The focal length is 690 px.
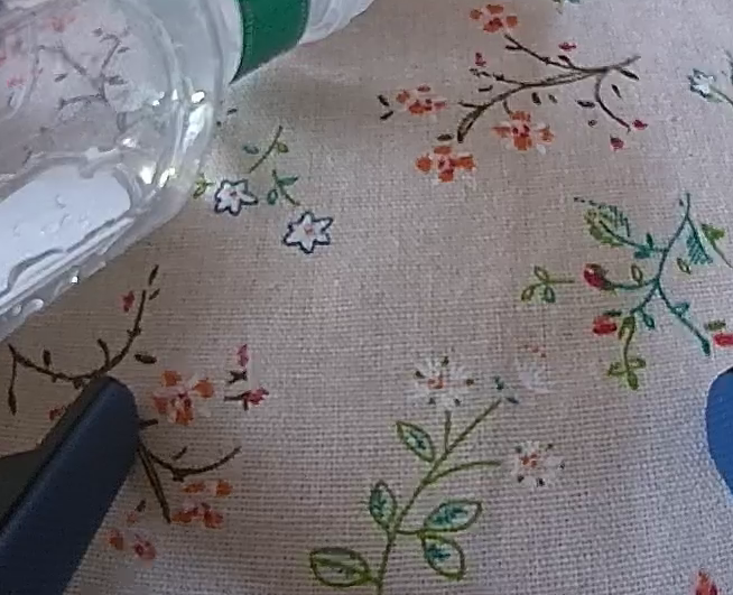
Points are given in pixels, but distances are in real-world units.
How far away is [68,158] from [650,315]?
10.0 cm

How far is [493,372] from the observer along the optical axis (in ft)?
0.383

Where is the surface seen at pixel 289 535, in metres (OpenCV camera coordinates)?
(-0.013, 0.039, 0.108)

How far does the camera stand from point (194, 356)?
12.2cm

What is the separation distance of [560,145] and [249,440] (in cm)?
8.4

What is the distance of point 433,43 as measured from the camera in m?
0.150

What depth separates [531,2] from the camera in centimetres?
15.4

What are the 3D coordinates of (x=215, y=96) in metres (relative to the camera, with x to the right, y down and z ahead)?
(-0.026, -0.033, 0.110)

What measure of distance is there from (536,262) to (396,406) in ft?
0.122

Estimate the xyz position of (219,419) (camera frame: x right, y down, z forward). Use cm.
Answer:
(-2.6, 2.2, 11.7)

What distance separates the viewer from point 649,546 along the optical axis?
0.101 metres

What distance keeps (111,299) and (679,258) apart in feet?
0.359

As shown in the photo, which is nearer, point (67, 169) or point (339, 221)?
point (67, 169)

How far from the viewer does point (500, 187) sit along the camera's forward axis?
13.2 centimetres

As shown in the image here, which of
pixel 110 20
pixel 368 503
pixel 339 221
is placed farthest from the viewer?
pixel 339 221

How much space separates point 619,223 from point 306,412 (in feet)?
0.224

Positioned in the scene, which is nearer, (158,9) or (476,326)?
(158,9)

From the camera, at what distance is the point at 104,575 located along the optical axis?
10.6cm

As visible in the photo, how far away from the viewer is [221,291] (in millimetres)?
127

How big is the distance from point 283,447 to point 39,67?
0.231 feet

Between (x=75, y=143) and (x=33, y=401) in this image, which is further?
(x=33, y=401)

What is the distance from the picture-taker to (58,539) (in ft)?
0.279

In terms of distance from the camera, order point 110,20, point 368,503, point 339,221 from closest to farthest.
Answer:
point 110,20, point 368,503, point 339,221
